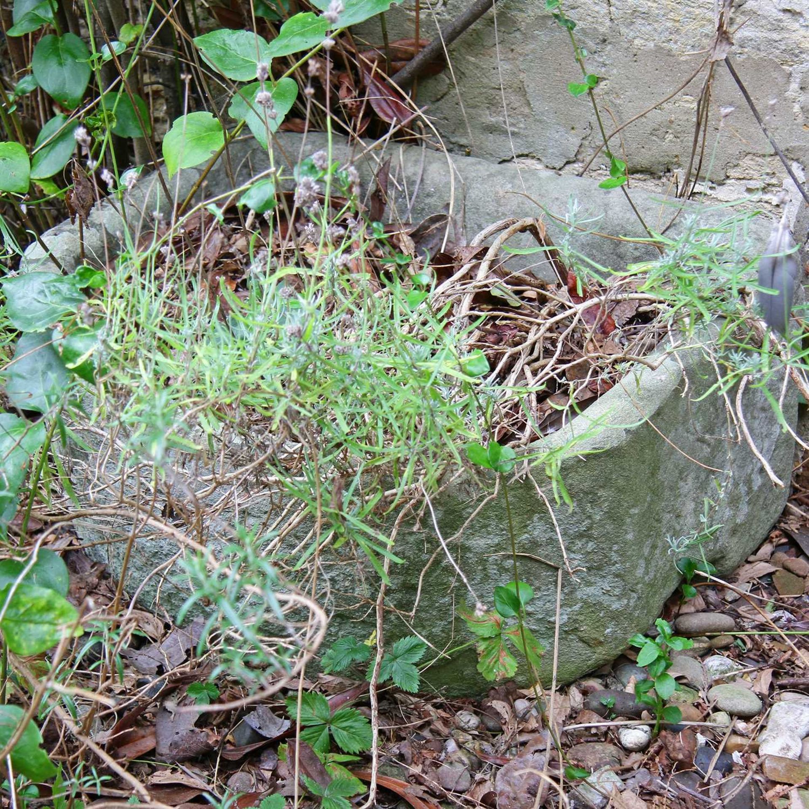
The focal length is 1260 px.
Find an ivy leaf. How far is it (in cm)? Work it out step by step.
Pixel: (234, 52)
Edges: (194, 44), (269, 60)
Size in the image = sqrt((269 - 194)^2 + (60 - 44)^2) = 77 px
Physical size ≈ 6.2 cm
Distance from the camera = focal length * physical size / size in the image = 1260 * 6.2 / 77 = 101.5 cm
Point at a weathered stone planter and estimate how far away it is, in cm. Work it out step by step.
Pixel: (599, 535)
Edges: (95, 552), (780, 489)
Size in the image = sqrt((780 - 95)^2 + (552 - 489)^2) = 688 px
Physical size ≈ 54.5 cm
Distance from the camera = focal length * physical size / size in the image = 1260 * 54.5 / 688 = 99.8 cm
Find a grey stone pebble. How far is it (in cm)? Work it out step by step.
Pixel: (703, 624)
Edges: (674, 625), (735, 621)
Size in the image = sqrt((735 - 674)^2 + (625 - 621)^2) = 61 px
Physical size ≈ 5.2 cm
Distance from the camera = focal length * physical size / size in the image = 1260 * 5.2 / 61 = 107.4 cm
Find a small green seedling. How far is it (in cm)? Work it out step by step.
Pixel: (658, 671)
Edges: (658, 618), (658, 732)
Size in the image = 732 - 618 = 114 px
Physical size ≈ 8.9 cm
Distance from the camera = focal length * physical size / size in the image = 1260 * 8.9 / 114 = 98.4 cm
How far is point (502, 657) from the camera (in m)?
0.96
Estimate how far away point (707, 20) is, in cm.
118.8
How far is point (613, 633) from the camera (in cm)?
101.7
